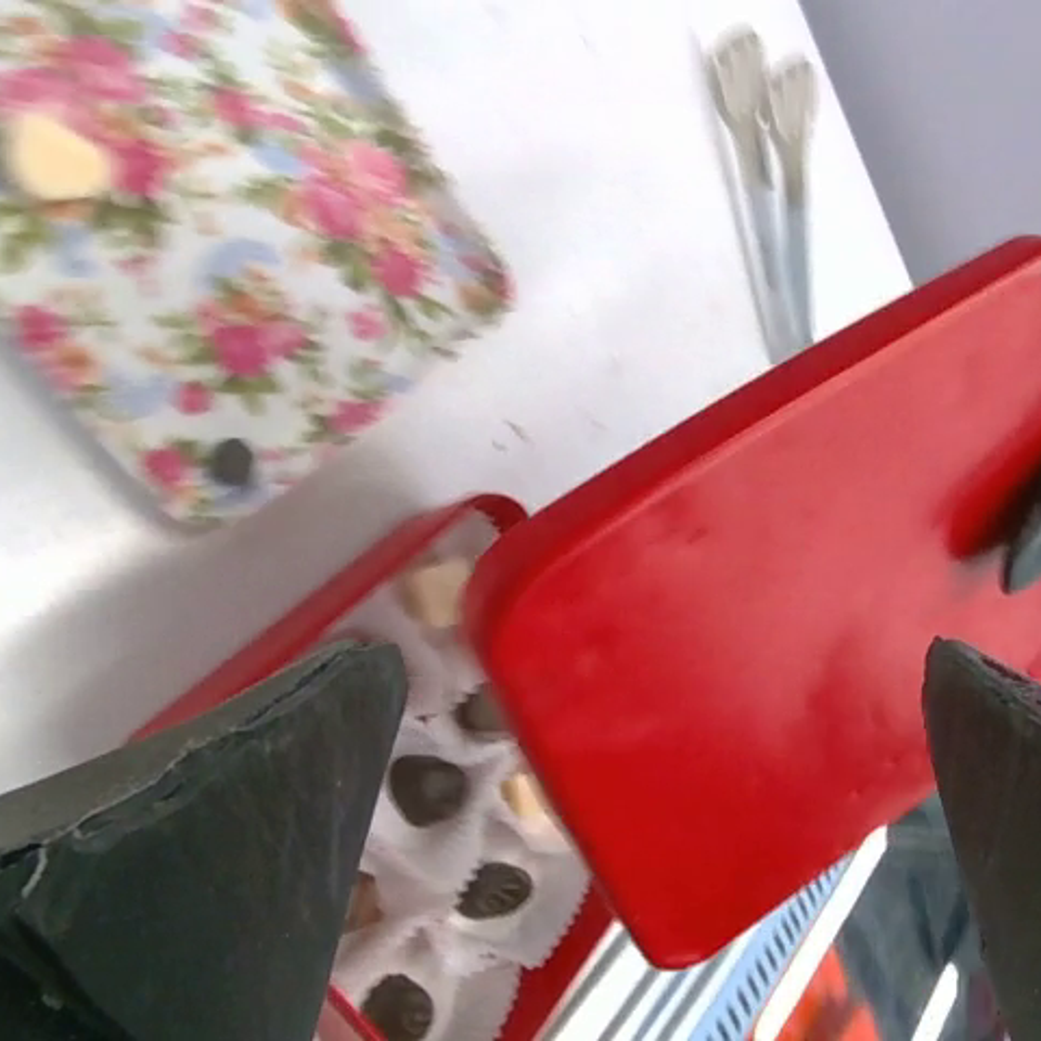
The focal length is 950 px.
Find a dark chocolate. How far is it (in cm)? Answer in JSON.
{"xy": [428, 781], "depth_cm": 40.2}
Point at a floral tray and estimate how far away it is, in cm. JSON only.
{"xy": [230, 302], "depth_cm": 38.2}
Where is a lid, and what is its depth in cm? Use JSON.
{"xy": [714, 601], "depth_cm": 21.6}
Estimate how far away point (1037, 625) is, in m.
0.297
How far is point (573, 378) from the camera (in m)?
0.520
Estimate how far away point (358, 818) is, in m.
0.133
